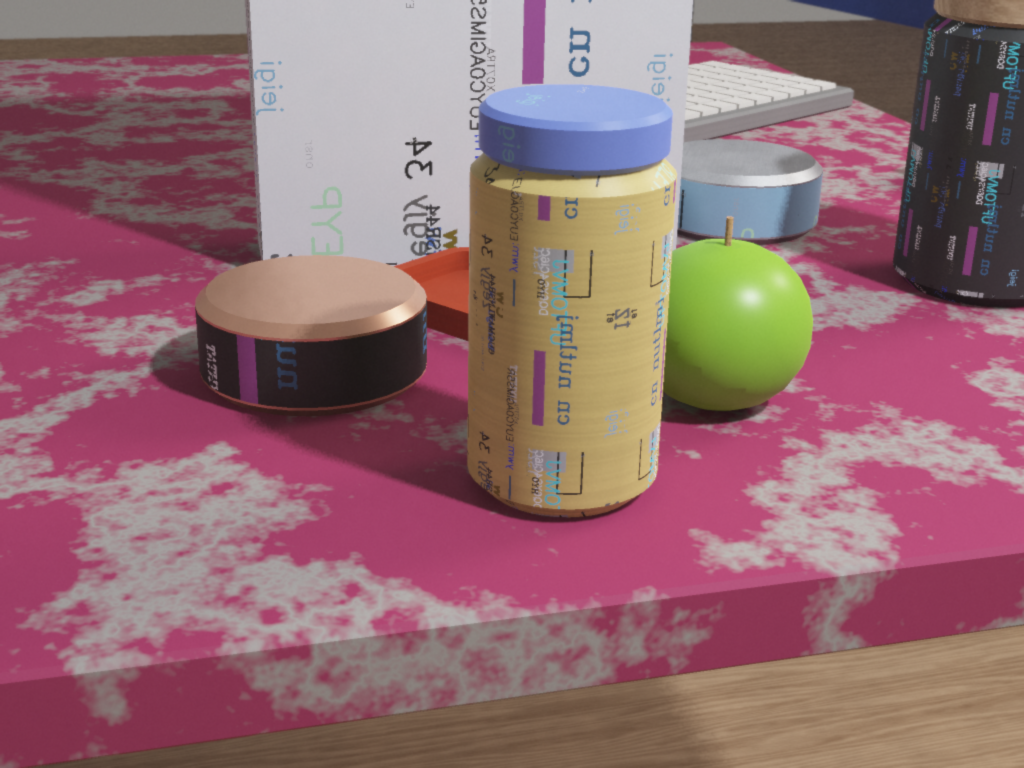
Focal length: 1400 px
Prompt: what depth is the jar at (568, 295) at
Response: Close to 0.398 meters.

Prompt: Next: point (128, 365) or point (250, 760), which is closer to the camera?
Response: Point (128, 365) is closer to the camera.

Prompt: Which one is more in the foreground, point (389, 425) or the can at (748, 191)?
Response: Point (389, 425) sits closer.

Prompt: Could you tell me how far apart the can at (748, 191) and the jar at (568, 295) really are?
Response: That's roughly 0.307 meters.

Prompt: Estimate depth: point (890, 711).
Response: Point (890, 711) sits about 1.355 meters away.

